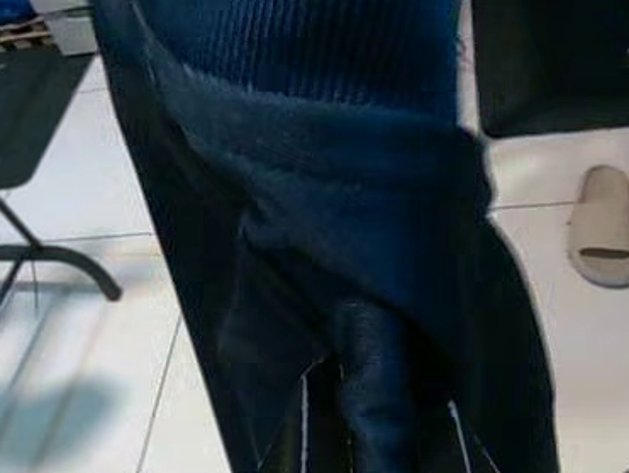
- What's the distance to the spot at pixel column 317, row 406 from the camera position?
- Roughly 3.1 inches from the viewpoint.
- What's the distance to the navy fabric at column 331, row 178 from the camera position?
- It's about 3.3 inches away.
- Which is the far one, the spot at pixel column 297, row 348 or the slipper at column 606, row 221?
- The slipper at column 606, row 221, I'd say.
- Work out how far the spot at pixel column 355, row 194 is from the camera's viewpoint.
- I'd estimate 3.2 inches.
- Estimate how far from the lens the spot at pixel column 80, row 367 is.
- Somewhere near 44.1 inches.
- For this image, determine the depth of the spot at pixel column 158, row 411.
- That's 41.1 inches.
